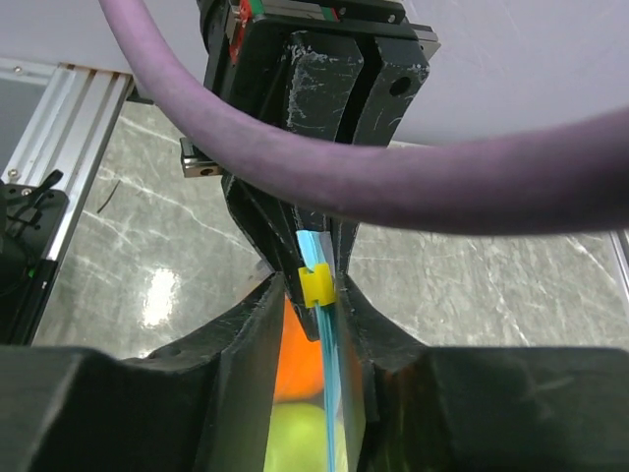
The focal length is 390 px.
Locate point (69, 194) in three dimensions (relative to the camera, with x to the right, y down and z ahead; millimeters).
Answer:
(-296, -47, 448)

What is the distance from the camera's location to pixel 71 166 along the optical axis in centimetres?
46.3

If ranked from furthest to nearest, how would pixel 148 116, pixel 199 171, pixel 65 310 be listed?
pixel 148 116, pixel 65 310, pixel 199 171

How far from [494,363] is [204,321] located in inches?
16.36

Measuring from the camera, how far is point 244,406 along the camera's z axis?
7.7 cm

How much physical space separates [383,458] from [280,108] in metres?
0.11

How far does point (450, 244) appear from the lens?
0.52 metres

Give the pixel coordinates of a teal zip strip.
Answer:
(329, 393)

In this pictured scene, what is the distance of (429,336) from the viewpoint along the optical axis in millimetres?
452

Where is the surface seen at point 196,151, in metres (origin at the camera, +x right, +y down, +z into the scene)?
(-0.057, -0.037, 0.173)

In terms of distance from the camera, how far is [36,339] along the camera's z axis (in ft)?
1.24

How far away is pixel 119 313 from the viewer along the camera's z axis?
0.40 metres

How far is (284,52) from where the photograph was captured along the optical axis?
11.3 cm

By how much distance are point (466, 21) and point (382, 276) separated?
0.32 metres

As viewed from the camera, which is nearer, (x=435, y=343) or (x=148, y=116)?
(x=435, y=343)

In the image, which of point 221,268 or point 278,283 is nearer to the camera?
point 278,283

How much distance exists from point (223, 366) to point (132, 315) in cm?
39.0

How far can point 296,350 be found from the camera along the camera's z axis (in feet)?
0.66
